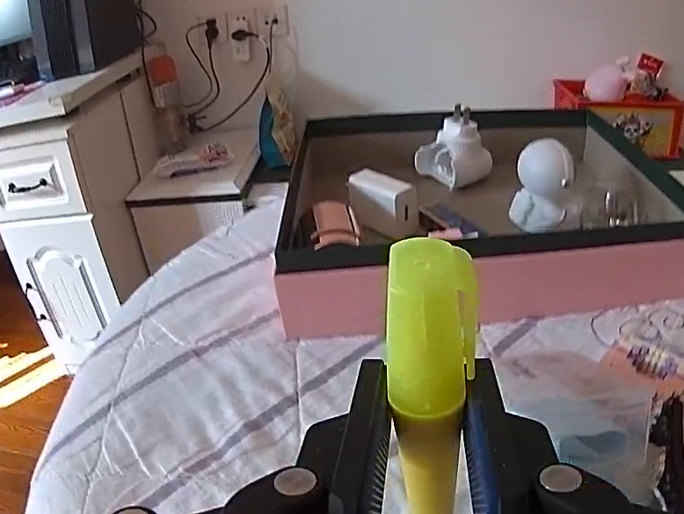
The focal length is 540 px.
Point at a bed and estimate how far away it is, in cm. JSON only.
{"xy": [187, 407], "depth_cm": 25.8}
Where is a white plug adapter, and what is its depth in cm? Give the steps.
Location: (455, 156)
Opposite edges: (437, 133), (472, 183)
Apparent size = sqrt((472 - 437)**2 + (183 - 133)**2) = 61 px
True size ~ 5.3 cm
Distance = focal length * true size / apparent size = 540 * 5.3 / 61 = 46.9 cm
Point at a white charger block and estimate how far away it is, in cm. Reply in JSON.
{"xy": [382, 204], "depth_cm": 39.1}
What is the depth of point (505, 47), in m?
1.420
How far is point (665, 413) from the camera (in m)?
0.224
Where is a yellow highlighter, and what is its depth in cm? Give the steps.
Location: (429, 354)
Opposite edges: (386, 390), (466, 392)
Apparent size = sqrt((466 - 386)**2 + (392 - 390)**2) = 80 px
True size ~ 1.6 cm
Distance = focal length * true size / apparent size = 540 * 1.6 / 80 = 10.8 cm
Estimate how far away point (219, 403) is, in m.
0.262
